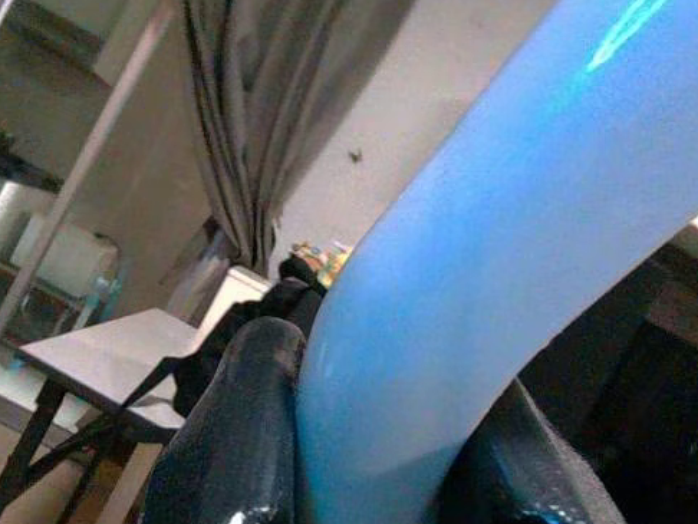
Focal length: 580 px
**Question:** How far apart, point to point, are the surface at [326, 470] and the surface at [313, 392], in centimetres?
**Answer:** 0.8 centimetres

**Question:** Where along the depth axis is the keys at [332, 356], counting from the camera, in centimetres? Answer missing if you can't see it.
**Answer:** missing

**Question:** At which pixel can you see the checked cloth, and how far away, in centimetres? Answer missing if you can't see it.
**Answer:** missing

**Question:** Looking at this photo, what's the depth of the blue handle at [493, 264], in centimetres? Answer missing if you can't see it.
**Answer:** 6.0 centimetres

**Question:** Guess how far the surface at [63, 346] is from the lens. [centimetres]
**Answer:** 83.4 centimetres

